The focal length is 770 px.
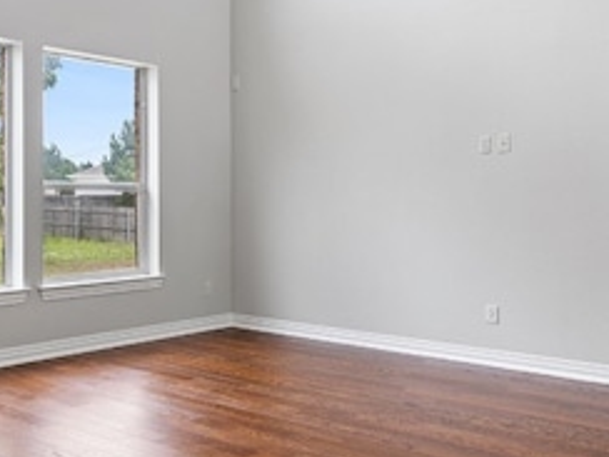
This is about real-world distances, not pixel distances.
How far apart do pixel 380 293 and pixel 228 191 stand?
1.53 metres

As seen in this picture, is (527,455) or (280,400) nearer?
(527,455)

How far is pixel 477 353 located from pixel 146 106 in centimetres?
287

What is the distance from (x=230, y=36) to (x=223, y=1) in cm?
29

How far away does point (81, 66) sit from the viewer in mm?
5219

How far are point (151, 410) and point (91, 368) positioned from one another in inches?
40.1

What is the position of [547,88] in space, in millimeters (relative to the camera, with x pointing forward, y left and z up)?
(4898, -1385, 833)

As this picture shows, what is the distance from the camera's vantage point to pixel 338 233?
18.8 feet

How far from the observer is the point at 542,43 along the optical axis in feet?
16.1

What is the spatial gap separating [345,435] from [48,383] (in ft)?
5.71

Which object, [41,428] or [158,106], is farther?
[158,106]

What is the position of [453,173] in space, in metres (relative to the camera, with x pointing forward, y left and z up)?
(5.23, -0.91, 0.36)

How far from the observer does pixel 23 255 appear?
471 cm

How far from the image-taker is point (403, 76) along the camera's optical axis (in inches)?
213

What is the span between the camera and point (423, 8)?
5320 millimetres

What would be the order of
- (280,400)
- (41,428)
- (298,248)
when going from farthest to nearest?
(298,248), (280,400), (41,428)

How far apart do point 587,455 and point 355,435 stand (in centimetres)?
91

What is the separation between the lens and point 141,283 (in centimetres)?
555

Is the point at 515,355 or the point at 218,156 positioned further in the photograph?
the point at 218,156

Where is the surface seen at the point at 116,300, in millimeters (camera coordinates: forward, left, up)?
(5361, 1361, -521)

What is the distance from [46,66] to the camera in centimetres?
489

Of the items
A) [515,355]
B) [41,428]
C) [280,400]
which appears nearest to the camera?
[41,428]

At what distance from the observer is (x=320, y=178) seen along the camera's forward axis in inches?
228
